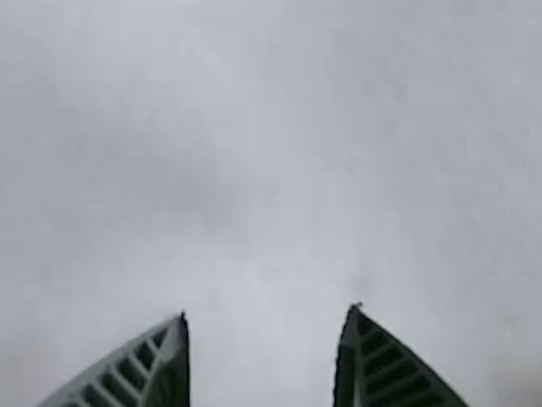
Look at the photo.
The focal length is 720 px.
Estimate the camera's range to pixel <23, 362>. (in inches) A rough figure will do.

About 6 inches.

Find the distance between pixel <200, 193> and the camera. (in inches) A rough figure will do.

I'd estimate 6 inches.

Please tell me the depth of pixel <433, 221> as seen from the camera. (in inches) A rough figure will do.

6 inches or so.

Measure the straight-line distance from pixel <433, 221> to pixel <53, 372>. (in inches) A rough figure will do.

~3 inches

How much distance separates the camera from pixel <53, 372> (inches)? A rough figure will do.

6 inches.

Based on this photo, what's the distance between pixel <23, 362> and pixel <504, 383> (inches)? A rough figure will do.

~4 inches

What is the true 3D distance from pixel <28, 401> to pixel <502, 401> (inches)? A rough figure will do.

Looks like 4 inches.

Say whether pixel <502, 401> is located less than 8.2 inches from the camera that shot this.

yes

